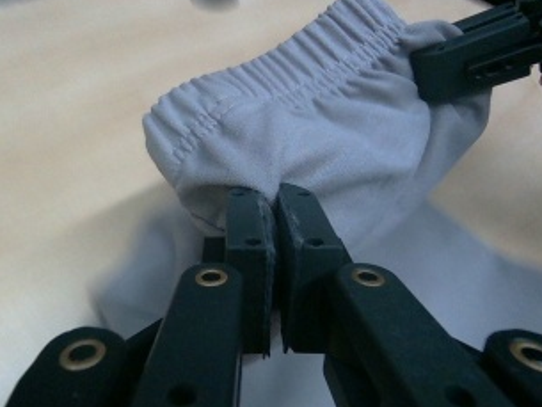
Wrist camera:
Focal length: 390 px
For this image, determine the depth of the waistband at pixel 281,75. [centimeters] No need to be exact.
Approx. 14 cm.
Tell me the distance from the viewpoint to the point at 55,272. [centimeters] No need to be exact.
Approx. 19 cm.
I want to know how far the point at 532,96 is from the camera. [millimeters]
Approx. 346 mm.
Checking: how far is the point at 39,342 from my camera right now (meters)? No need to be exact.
Approx. 0.17 m.
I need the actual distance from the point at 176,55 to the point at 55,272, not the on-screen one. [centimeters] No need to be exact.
Approx. 20 cm.
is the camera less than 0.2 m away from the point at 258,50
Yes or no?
No.
